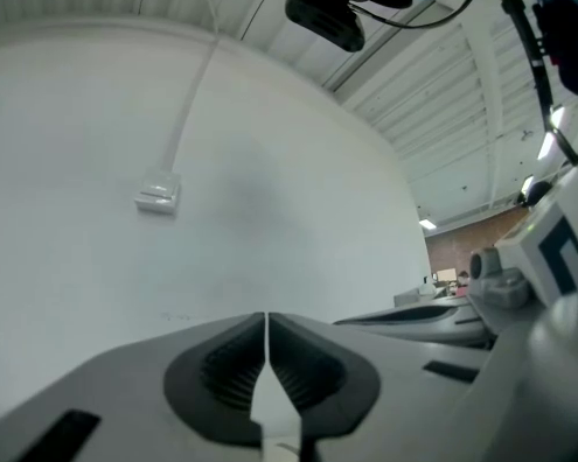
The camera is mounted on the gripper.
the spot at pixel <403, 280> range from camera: 94.6 cm
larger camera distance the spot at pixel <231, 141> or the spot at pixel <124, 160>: The spot at pixel <231, 141>
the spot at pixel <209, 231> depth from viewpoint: 38.3 cm
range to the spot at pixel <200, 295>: 33.4 cm
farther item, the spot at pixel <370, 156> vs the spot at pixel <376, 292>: The spot at pixel <370, 156>
